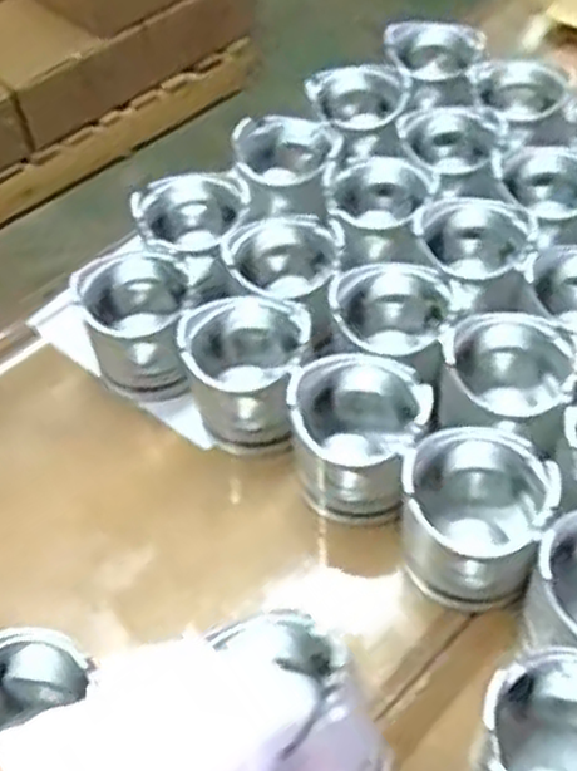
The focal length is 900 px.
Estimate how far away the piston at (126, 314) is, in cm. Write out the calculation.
Opposite edges: (143, 248), (143, 399)
Physical span: about 11.8 cm
Span in the image = 399 - 248 = 151 px
Depth = focal length * physical span / span in the image = 900 * 11.8 / 151 = 70.3 cm
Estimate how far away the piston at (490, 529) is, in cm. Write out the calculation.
Opposite edges: (481, 427), (481, 611)
Physical span: about 12.0 cm
Span in the image = 611 - 427 = 184 px
Depth = focal length * physical span / span in the image = 900 * 12.0 / 184 = 58.7 cm
